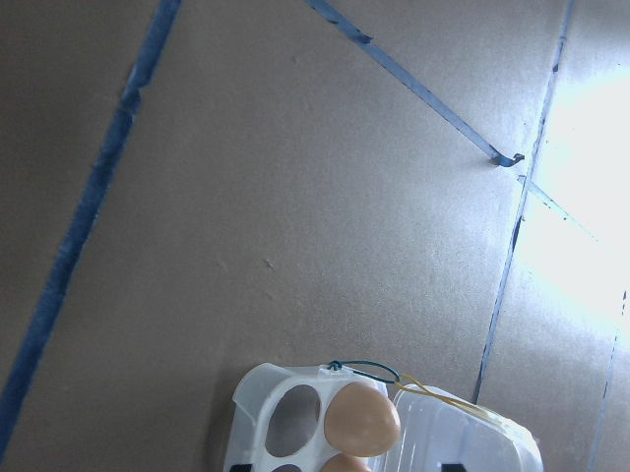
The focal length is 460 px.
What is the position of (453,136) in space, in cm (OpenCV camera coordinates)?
(11.8, -8.8, 39.4)

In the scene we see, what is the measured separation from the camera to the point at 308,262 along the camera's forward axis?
11.82 inches

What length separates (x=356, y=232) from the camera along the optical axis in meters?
0.327

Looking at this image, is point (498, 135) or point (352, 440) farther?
point (498, 135)

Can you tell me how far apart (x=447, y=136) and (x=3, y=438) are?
0.357 metres

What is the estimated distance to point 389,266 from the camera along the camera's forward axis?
0.354 metres

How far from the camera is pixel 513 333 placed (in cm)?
49.6

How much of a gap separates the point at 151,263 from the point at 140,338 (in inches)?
1.53

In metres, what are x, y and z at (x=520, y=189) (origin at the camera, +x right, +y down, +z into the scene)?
(0.214, -0.052, 0.478)

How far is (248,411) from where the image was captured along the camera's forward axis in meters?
0.257

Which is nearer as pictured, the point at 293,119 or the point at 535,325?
the point at 293,119

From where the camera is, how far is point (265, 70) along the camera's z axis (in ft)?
0.874

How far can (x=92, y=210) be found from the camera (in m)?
0.213

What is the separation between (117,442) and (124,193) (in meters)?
0.125

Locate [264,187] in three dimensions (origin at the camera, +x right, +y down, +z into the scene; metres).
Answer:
(-0.031, -0.031, 0.273)

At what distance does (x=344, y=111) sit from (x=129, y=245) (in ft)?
0.542

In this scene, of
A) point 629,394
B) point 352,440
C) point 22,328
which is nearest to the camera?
point 22,328

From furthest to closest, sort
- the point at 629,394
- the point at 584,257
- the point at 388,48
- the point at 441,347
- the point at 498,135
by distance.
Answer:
the point at 629,394 > the point at 584,257 > the point at 498,135 > the point at 441,347 > the point at 388,48

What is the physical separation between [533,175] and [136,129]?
42.0 centimetres

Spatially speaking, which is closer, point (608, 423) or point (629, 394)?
point (608, 423)

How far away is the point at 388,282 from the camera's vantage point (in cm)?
35.4

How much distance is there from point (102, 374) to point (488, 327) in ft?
1.204

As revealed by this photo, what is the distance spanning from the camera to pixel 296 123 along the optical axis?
11.20 inches
